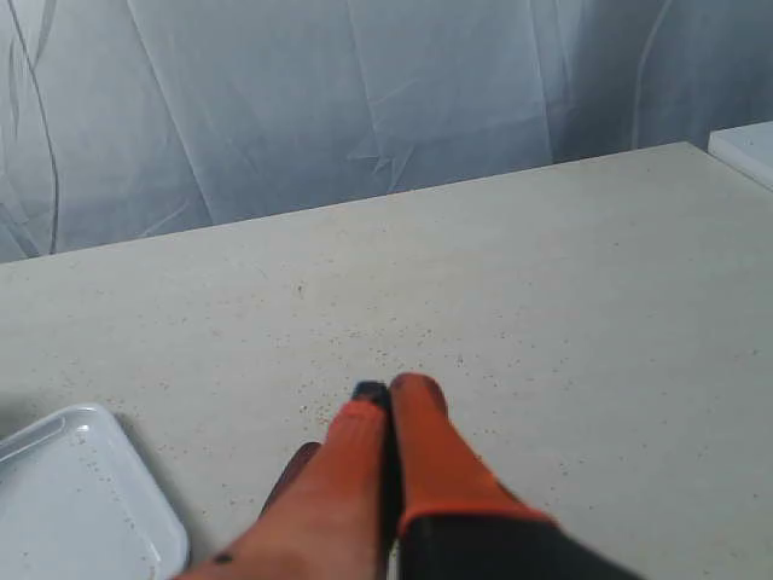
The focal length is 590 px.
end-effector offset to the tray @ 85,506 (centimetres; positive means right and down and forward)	(-18.0, 18.9, 18.9)
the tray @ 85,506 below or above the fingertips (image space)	below
